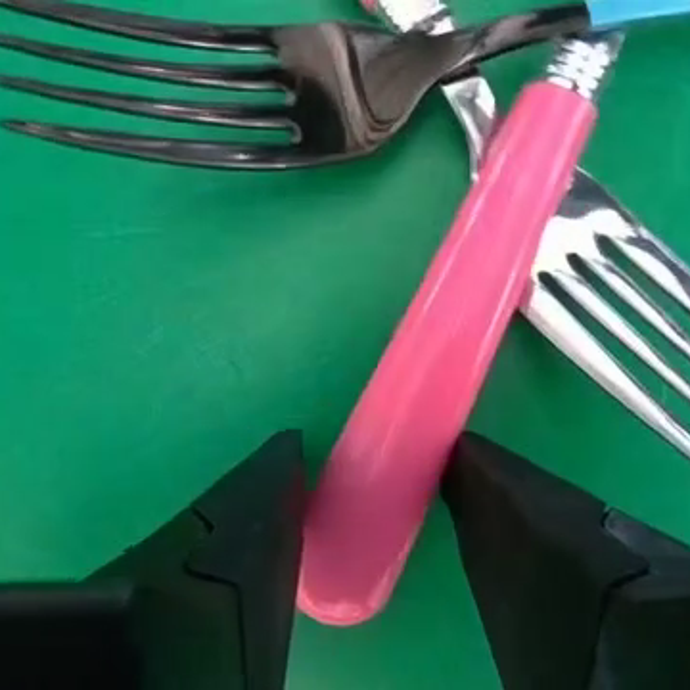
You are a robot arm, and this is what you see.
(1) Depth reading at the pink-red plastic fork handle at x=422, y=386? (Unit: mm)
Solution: 89 mm
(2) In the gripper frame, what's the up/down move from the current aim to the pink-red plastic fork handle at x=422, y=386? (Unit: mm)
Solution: 20 mm up
